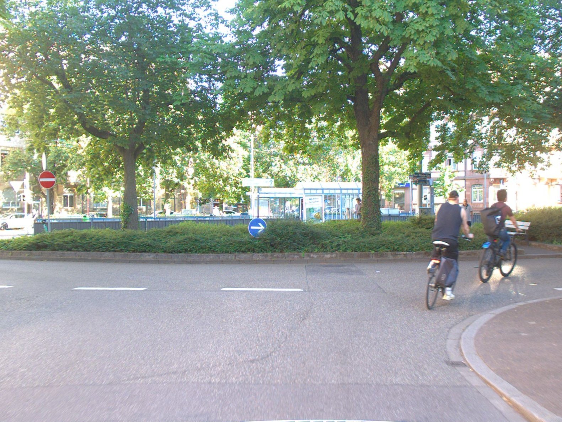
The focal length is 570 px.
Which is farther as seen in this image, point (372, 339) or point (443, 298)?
point (443, 298)

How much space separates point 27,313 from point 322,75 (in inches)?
420

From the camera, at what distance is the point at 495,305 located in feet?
29.2

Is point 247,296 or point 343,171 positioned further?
point 343,171

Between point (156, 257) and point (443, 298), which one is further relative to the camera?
point (156, 257)

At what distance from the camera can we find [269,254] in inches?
675

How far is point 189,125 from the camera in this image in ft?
68.3

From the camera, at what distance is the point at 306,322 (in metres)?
7.52

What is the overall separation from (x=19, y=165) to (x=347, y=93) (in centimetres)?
4110

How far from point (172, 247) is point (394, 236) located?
6907 mm

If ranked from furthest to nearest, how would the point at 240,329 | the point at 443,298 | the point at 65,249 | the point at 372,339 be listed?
the point at 65,249 > the point at 443,298 > the point at 240,329 > the point at 372,339

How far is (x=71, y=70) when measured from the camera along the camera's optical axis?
1787 centimetres

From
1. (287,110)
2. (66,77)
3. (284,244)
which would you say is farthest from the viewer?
(287,110)

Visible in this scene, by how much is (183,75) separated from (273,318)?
1214 cm

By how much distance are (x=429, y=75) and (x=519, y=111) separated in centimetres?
321

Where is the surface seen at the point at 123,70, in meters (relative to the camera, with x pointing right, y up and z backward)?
(-4.78, 4.06, -17.51)

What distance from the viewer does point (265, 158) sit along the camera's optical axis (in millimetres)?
54711

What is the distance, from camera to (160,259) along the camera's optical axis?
17704 millimetres

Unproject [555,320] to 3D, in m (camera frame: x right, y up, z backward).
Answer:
(3.54, -1.34, -7.32)

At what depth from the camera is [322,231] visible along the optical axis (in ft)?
57.6

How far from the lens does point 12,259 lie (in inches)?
790

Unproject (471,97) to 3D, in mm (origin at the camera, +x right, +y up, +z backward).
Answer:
(6026, 3424, -17993)

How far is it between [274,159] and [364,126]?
115 ft
